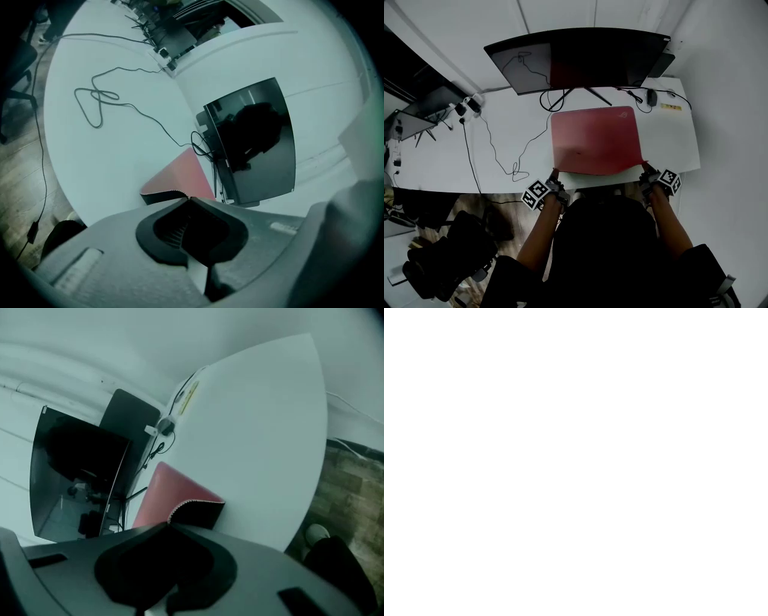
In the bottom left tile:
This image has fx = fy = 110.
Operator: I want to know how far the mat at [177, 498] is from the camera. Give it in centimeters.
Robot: 27.1
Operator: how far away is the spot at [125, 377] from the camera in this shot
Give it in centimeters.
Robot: 46.6
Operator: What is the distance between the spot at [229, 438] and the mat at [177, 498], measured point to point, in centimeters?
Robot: 18.0
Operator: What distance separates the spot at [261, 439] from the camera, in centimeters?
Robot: 17.9
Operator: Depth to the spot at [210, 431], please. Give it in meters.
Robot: 0.271
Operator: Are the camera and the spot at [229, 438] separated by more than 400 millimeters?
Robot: No
